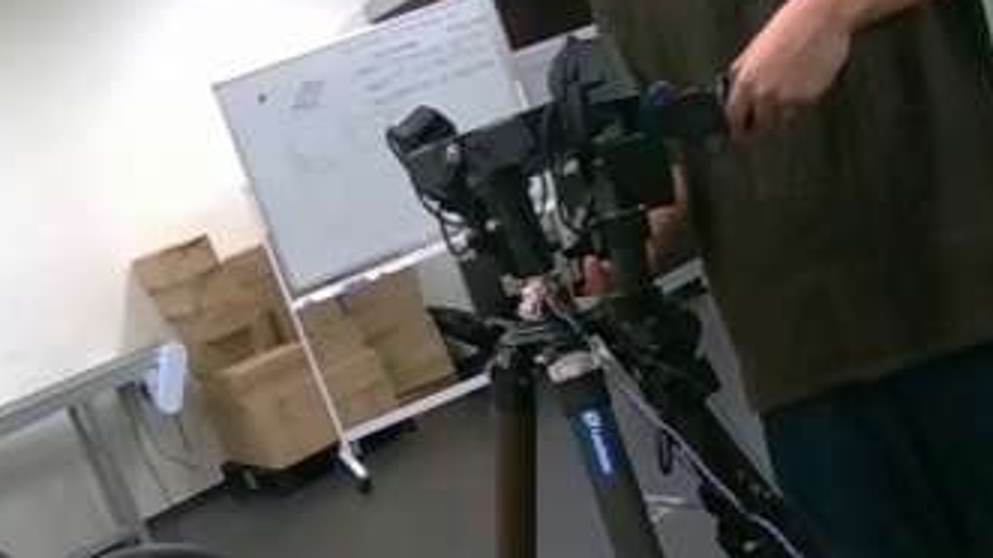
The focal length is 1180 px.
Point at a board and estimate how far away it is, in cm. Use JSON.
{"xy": [313, 148], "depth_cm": 449.6}
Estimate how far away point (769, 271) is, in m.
1.449
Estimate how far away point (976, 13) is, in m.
1.319
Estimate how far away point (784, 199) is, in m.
1.403
